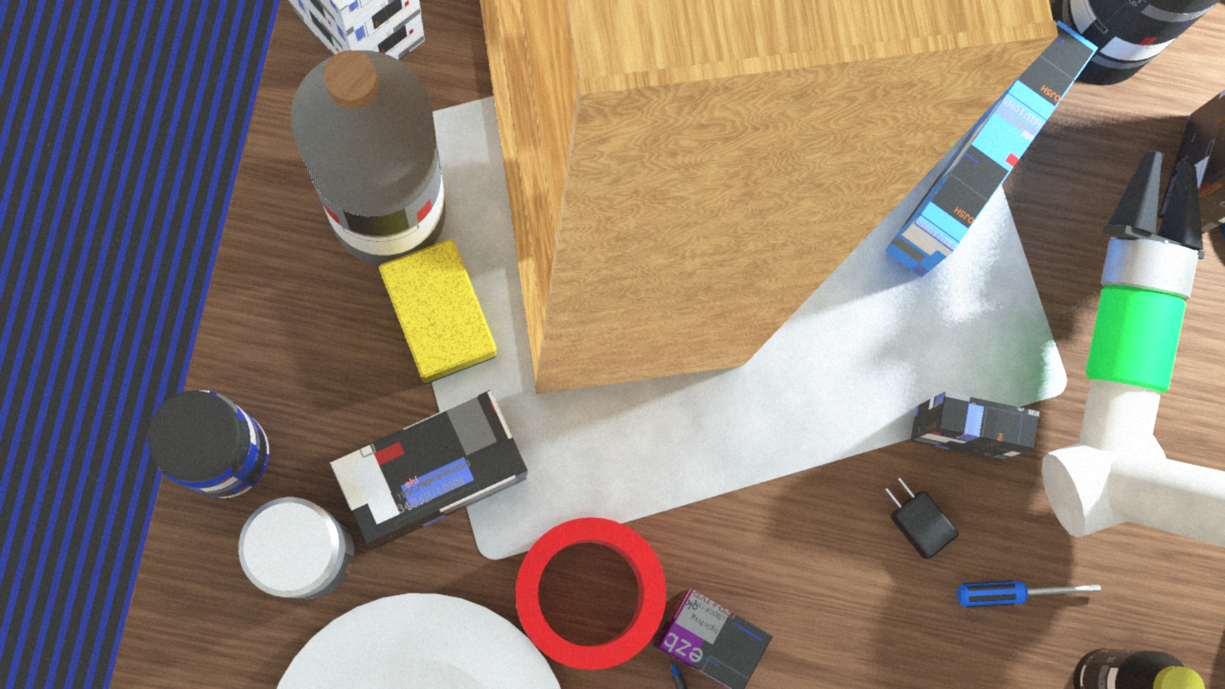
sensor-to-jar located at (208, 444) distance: 1.06 meters.
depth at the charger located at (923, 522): 1.19 meters.
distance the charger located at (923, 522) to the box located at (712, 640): 0.19 meters.
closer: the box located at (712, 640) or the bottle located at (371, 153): The bottle.
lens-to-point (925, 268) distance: 1.22 meters.
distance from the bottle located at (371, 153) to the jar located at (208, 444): 0.24 meters.
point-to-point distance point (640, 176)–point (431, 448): 0.53 meters.
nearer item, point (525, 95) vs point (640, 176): Point (640, 176).
